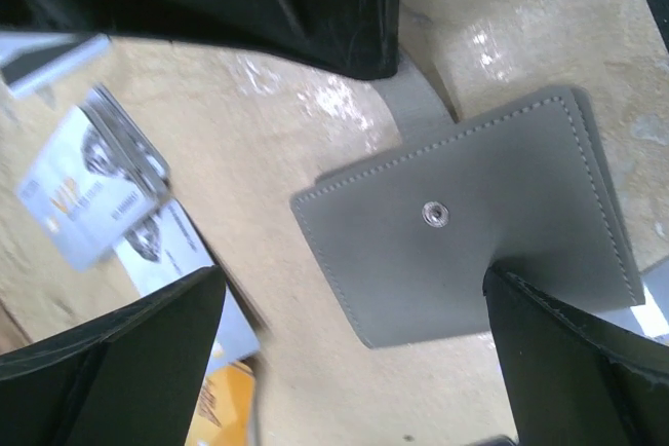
the depth move for the grey card holder at x=488, y=193 to reach the silver VIP card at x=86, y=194, relative to the camera, is farther
If the grey card holder at x=488, y=193 were picked up and set down at the silver VIP card, it would have traveled across the image to the left.
